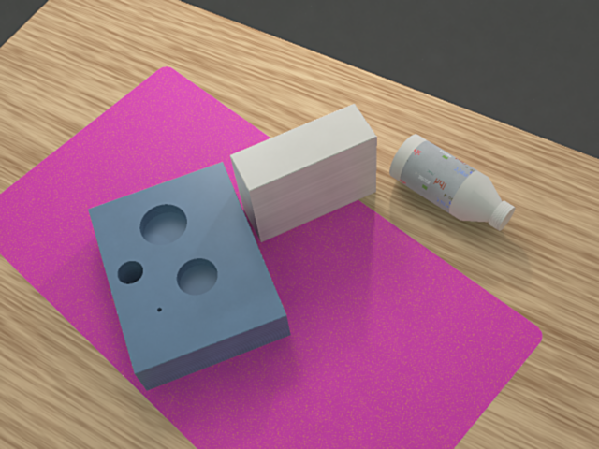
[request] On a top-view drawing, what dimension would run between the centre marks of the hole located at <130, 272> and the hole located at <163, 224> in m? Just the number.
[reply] 0.064
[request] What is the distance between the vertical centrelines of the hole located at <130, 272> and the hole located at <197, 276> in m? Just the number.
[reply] 0.071
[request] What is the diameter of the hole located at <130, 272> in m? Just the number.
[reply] 0.027
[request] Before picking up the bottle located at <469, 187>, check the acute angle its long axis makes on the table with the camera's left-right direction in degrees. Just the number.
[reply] 41
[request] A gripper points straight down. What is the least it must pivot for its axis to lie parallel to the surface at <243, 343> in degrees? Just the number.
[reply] 0
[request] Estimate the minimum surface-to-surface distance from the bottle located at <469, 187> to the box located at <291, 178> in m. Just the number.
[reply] 0.018
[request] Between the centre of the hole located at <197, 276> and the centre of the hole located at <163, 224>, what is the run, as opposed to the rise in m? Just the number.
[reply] 0.076
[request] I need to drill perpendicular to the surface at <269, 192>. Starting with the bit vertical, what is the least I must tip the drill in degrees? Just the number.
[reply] 90
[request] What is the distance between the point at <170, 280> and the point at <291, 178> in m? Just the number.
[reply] 0.162
